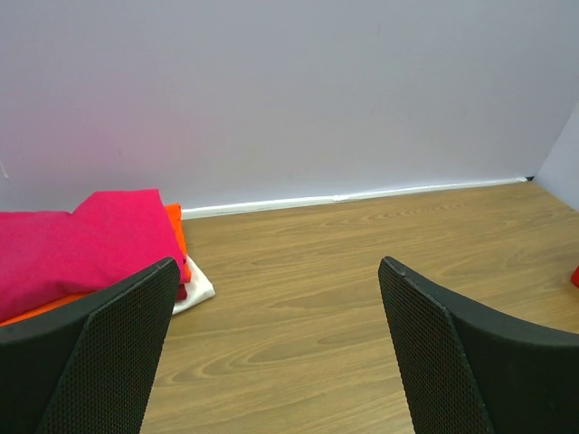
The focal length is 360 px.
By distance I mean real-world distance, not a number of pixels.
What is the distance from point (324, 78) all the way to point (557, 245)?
556 millimetres

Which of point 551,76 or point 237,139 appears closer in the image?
point 237,139

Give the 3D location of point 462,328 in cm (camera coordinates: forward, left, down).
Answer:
(7.8, -3.8, 2.4)

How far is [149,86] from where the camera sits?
543 millimetres

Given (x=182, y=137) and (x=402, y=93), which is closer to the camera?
(x=182, y=137)

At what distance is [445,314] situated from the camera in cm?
8.7

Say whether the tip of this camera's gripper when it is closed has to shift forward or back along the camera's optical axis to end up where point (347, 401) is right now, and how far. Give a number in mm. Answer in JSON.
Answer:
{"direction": "forward", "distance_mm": 267}

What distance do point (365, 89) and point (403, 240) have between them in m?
0.287

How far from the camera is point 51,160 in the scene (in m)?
0.568

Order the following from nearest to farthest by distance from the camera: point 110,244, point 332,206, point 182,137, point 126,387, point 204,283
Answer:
point 126,387 → point 110,244 → point 204,283 → point 182,137 → point 332,206

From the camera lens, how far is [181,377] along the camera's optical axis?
0.424m

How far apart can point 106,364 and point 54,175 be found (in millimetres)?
612

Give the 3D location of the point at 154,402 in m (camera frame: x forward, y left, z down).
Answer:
(0.398, 0.156, 0.206)

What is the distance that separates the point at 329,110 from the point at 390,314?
569 millimetres

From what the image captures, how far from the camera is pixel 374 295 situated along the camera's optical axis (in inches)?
21.69

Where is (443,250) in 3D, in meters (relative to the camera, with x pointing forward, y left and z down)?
(0.650, -0.280, 0.053)

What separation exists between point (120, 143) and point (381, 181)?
52.5cm

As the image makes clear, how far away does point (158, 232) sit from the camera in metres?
0.501

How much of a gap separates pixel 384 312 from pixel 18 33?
2.064 ft

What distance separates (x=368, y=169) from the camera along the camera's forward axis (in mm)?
758

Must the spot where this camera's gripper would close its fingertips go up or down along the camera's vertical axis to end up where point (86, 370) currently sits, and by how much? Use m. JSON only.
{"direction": "down", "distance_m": 0.017}

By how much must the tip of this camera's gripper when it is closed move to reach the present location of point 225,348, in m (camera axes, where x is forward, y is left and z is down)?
(0.310, 0.080, 0.147)

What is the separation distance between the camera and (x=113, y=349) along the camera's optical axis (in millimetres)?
97

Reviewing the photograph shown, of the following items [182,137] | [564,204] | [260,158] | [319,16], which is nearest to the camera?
[319,16]

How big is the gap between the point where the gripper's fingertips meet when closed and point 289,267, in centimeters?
44.1

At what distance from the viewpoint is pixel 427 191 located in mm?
812
